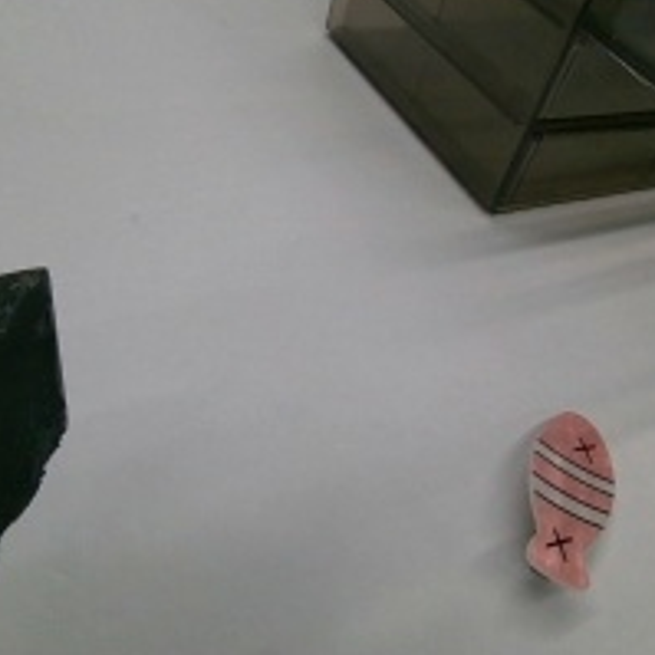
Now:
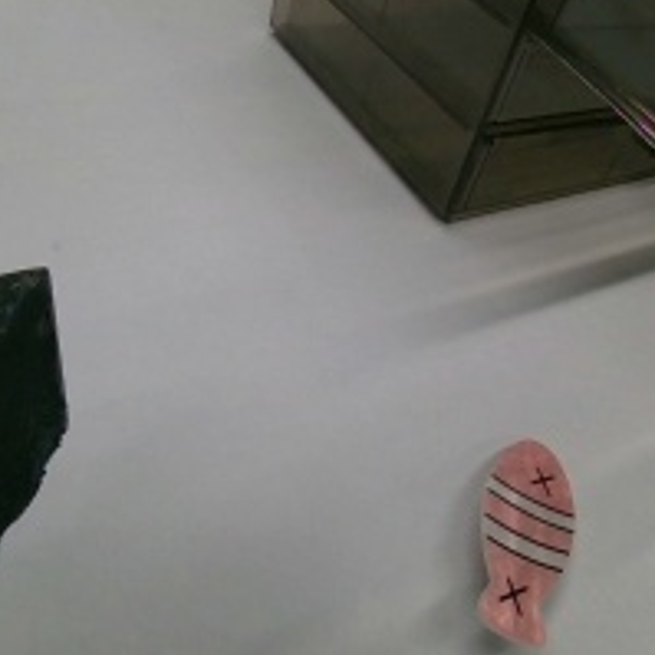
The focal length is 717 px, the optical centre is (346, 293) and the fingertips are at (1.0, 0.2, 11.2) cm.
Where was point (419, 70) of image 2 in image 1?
[473, 70]
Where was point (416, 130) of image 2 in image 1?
[468, 127]
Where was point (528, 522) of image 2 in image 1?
[572, 483]
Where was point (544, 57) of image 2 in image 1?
[596, 60]
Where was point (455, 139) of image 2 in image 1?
[506, 136]
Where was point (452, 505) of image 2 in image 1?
[491, 475]
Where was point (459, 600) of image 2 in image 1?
[506, 549]
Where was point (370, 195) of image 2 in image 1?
[419, 190]
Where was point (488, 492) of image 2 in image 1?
[535, 453]
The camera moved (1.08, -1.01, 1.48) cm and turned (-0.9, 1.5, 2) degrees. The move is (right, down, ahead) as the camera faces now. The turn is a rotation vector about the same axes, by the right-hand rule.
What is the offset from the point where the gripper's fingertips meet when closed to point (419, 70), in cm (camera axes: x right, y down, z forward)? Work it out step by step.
Match in image 1: (473, 70)
Lens distortion: small
With the camera's turn undone = (473, 70) rotated by (0.9, -1.5, -2) degrees = (446, 55)
Shift in x = 446 - 419 = 27 px
Pixels from centre = 446 - 346 = 100 px
Depth = (focal length × move right - pixels from centre × move ahead) / shift = (717 × 1.08 - 100 × 1.48) / 27 = (774.36 - 148) / 27 = 626.36 / 27 = 23.2 cm
Right of the camera = (x - centre x) × depth / focal length = (419 - 346) × 23.2 / 717 = 2.4 cm
Down from the camera = (y - centre y) × depth / focal length = (70 - 293) × 23.2 / 717 = -7.2 cm
Offset = (right, down, depth) - fingertips = (2.4, -7.2, 23.2) - (1.0, 0.2, 11.2) = (1.4, -7.4, 12.0) cm
Would the fingertips close on that exact spot? no
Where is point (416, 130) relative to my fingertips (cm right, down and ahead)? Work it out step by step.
Match in image 1: (468, 127)
Lens distortion: small
With the camera's turn undone = (468, 127) rotated by (0.9, -1.5, -2) degrees = (443, 112)
Shift in x = 443 - 416 = 27 px
Pixels from centre = 443 - 346 = 97 px
Depth = (focal length × move right - pixels from centre × move ahead) / shift = (717 × 1.08 - 97 × 1.48) / 27 = (774.36 - 143.56) / 27 = 630.8 / 27 = 23.4 cm
Right of the camera = (x - centre x) × depth / focal length = (416 - 346) × 23.4 / 717 = 2.3 cm
Down from the camera = (y - centre y) × depth / focal length = (130 - 293) × 23.4 / 717 = -5.3 cm
Offset = (right, down, depth) - fingertips = (2.3, -5.3, 23.4) - (1.0, 0.2, 11.2) = (1.3, -5.5, 12.2) cm
Would the fingertips close on that exact spot? no
